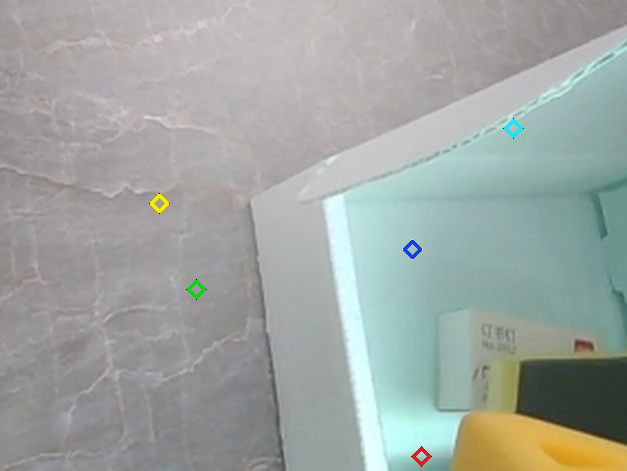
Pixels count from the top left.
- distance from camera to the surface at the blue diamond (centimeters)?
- Roughly 28 cm.
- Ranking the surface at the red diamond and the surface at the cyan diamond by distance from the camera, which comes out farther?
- The surface at the red diamond.
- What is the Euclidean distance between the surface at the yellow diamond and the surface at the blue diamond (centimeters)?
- Roughly 9 cm.
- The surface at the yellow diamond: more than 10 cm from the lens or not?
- Yes.
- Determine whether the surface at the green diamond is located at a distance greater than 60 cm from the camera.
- No.
